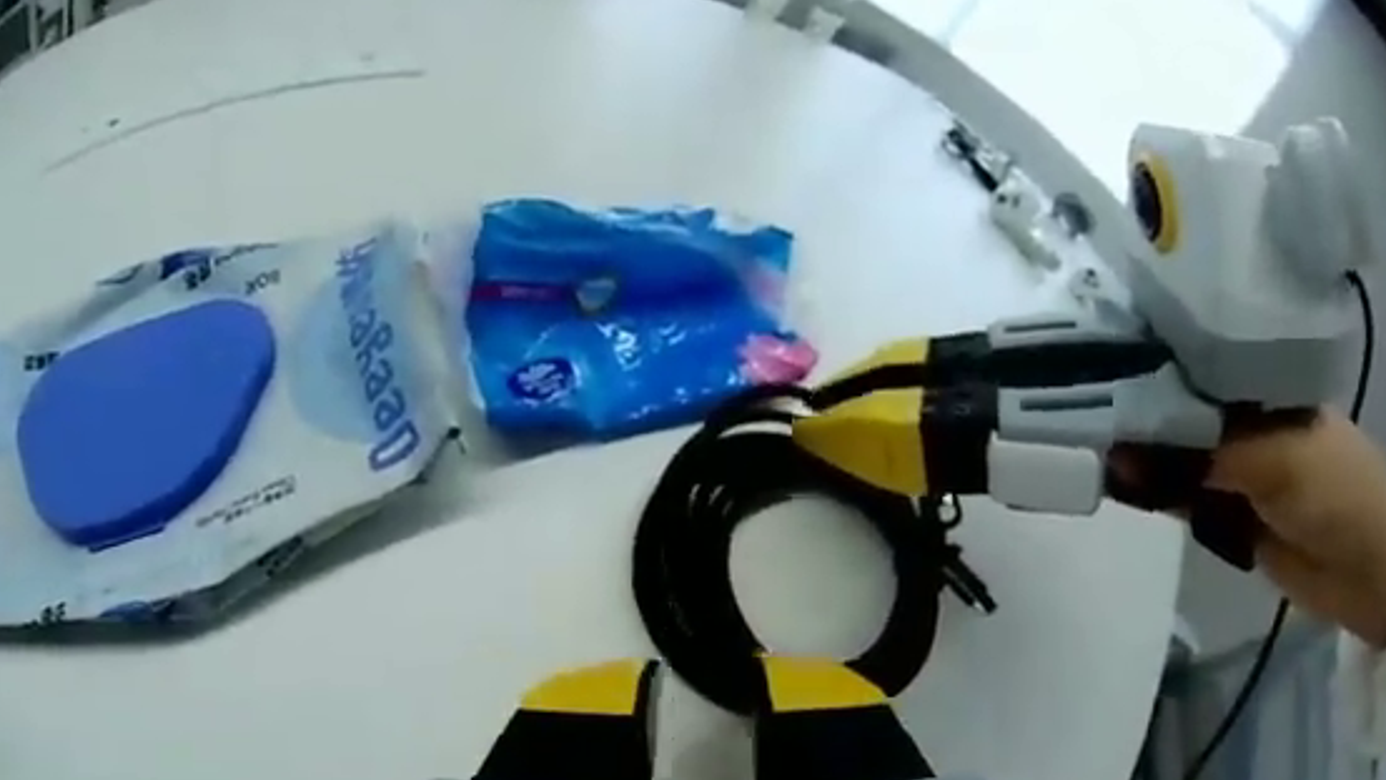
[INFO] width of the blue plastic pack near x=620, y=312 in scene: 2.9 inches
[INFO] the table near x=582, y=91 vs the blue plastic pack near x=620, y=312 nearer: the blue plastic pack
